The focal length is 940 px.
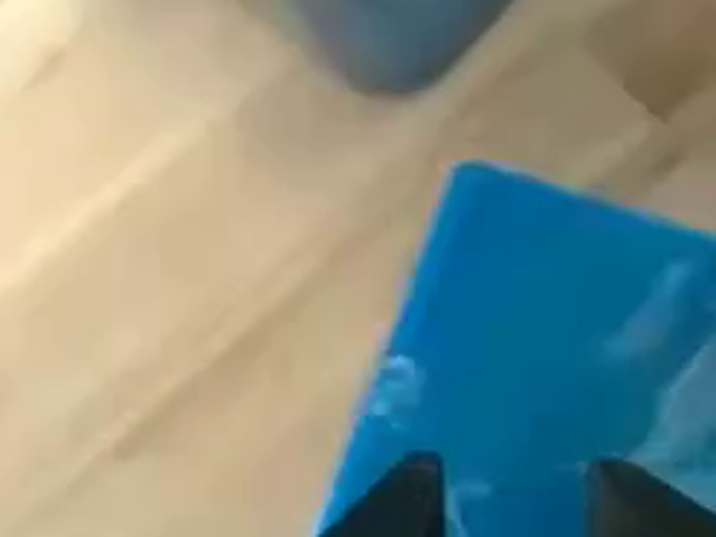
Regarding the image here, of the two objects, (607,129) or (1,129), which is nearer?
(607,129)

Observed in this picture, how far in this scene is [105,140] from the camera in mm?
317

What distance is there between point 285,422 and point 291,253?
2.02 inches

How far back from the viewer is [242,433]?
0.918ft

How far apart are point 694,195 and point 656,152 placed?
1.7cm

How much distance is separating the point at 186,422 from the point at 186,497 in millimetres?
22

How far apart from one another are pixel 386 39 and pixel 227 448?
0.13m

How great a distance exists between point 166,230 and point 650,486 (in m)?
0.23

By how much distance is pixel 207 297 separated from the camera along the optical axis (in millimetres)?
294

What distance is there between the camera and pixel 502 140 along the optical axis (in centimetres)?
28.4

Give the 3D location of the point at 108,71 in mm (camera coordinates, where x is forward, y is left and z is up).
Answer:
(324, 81, 64)

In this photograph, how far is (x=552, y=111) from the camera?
0.929 feet

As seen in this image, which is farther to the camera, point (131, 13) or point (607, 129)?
point (131, 13)

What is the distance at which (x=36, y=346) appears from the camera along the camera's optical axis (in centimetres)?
30.4

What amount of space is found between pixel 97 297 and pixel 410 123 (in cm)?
11.2

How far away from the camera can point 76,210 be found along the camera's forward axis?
1.027 feet

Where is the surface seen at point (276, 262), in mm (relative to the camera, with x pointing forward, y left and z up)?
(291, 24, 1)

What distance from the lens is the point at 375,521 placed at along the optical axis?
8.5 centimetres

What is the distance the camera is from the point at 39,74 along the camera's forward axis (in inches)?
13.01

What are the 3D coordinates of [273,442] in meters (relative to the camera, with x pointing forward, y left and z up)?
(0.277, 0.024, -0.052)
